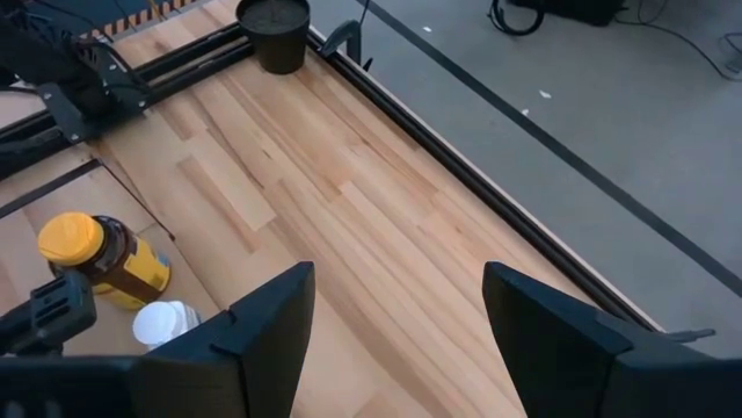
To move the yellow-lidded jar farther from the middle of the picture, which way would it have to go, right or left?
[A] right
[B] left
B
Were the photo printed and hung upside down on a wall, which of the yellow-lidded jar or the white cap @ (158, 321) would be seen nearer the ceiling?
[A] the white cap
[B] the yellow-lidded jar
A
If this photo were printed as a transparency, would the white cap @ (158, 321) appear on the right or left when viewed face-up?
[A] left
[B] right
A
